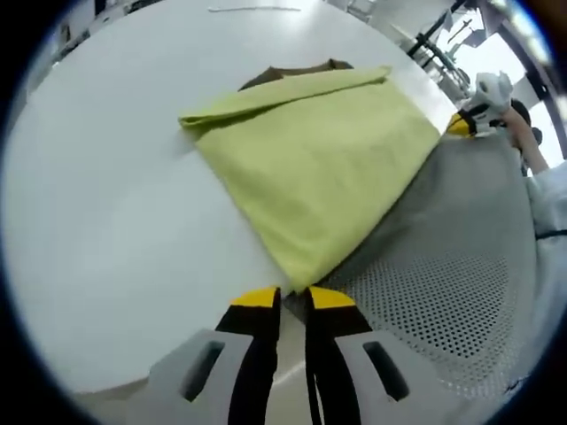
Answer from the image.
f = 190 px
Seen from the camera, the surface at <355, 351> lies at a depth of 2.0 in.
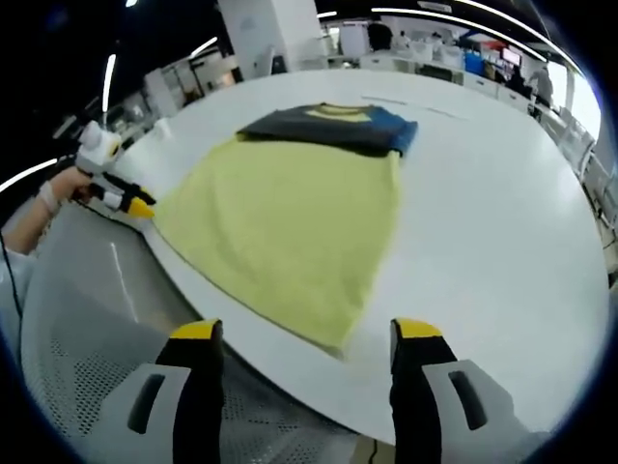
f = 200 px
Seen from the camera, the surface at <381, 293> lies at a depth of 5.8 in.
